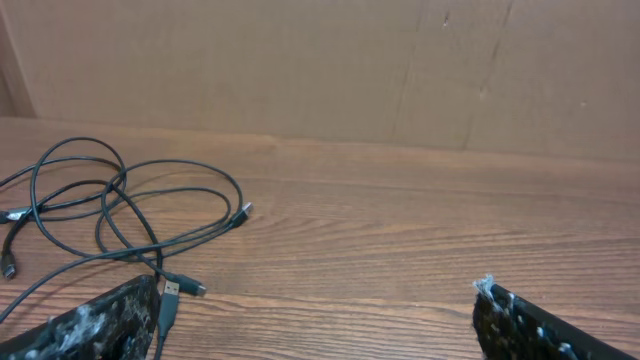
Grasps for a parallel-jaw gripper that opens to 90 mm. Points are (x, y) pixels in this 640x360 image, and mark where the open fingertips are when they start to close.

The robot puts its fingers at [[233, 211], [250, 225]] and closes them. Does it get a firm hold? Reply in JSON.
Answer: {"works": true}

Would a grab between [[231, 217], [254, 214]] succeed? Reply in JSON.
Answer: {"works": false, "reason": "slips"}

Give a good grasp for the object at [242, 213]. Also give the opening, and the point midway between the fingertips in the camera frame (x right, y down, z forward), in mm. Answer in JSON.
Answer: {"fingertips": [[234, 211], [250, 224]], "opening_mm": 32, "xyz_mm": [-94, 44, 388]}

